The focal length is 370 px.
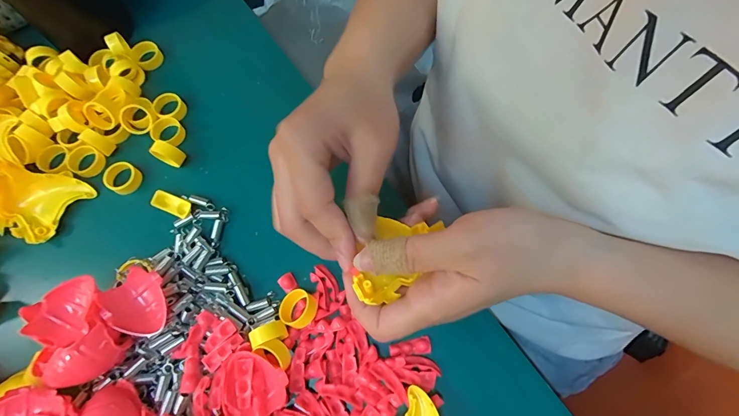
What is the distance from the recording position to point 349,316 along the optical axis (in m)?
0.267

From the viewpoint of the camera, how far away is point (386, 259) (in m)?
0.197

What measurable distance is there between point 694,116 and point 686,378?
46.9 centimetres

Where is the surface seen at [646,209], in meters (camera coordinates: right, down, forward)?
(0.148, 0.001, 0.196)

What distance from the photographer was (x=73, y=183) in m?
0.300

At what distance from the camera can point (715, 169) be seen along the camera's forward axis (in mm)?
165

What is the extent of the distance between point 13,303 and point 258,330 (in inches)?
8.01

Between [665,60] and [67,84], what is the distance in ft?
1.363

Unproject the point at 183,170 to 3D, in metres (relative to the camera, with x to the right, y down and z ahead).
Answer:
(-0.158, -0.032, 0.313)

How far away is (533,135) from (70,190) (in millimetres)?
353

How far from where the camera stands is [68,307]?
0.244m

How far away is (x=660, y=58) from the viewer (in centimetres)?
16.0

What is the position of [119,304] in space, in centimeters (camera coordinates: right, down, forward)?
(-16.7, 6.4, 24.6)

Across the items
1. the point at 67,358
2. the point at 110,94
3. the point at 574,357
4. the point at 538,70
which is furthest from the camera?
the point at 574,357

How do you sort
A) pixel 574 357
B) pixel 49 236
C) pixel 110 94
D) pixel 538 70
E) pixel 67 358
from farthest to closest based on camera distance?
pixel 574 357, pixel 110 94, pixel 49 236, pixel 67 358, pixel 538 70

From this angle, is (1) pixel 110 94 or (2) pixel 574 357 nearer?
(1) pixel 110 94

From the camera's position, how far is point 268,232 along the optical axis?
0.972ft

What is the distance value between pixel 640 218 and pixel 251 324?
254 millimetres

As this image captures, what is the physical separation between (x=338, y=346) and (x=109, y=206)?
22.5 cm

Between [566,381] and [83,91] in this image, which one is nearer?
[83,91]

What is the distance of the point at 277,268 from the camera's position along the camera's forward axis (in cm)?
28.5

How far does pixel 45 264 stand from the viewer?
294mm

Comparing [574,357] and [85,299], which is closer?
[85,299]
